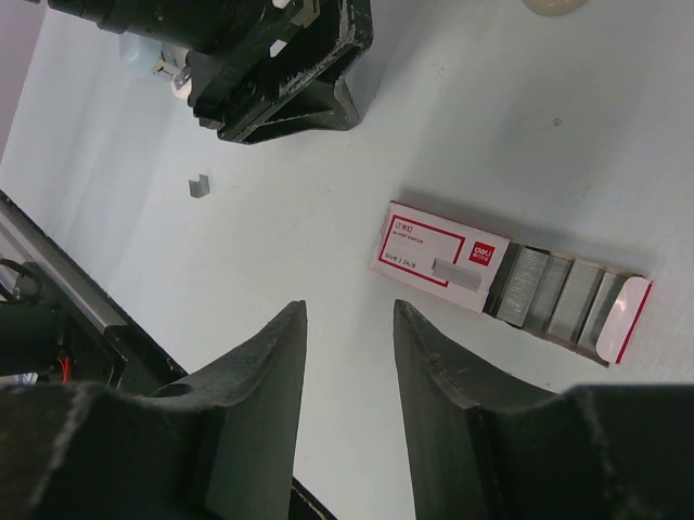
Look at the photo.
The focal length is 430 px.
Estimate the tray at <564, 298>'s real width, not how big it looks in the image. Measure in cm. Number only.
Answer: 3.8
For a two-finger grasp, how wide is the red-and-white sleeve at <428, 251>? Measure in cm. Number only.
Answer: 3.8
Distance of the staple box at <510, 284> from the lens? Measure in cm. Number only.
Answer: 19.5
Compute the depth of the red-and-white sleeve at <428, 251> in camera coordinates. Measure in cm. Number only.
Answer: 21.4
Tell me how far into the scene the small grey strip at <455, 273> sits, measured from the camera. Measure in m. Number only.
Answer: 0.206
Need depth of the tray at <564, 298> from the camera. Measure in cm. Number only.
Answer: 18.5
